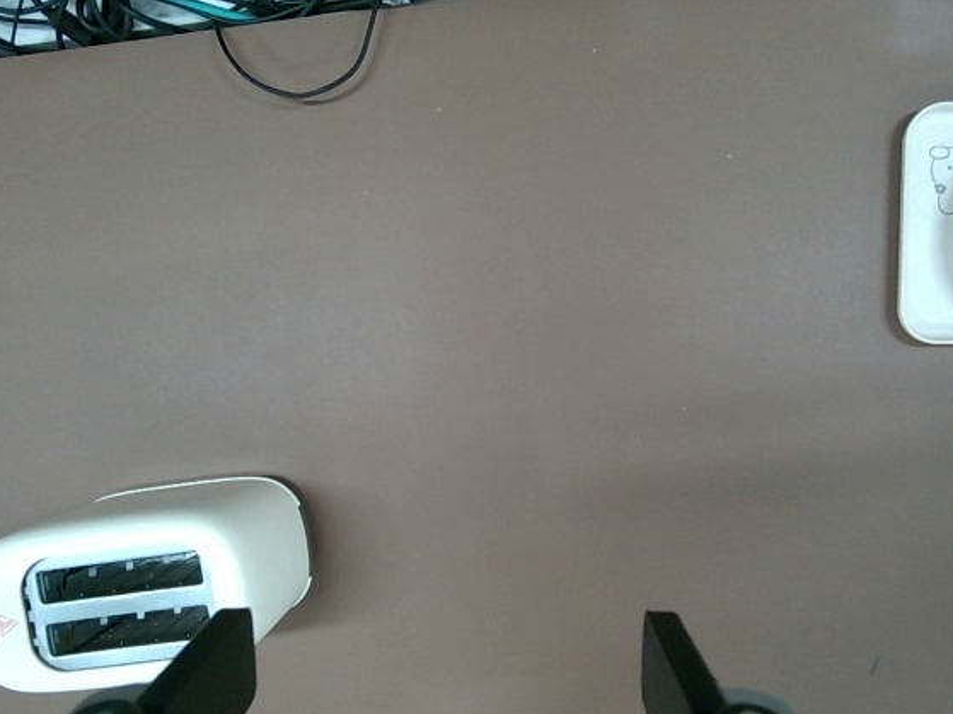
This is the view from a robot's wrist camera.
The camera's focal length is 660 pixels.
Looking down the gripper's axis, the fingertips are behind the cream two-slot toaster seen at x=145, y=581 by 13.6 inches.
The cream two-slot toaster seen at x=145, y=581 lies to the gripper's left.
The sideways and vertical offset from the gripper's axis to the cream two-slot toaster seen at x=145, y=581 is 10.3 inches to the left and 4.4 inches down.
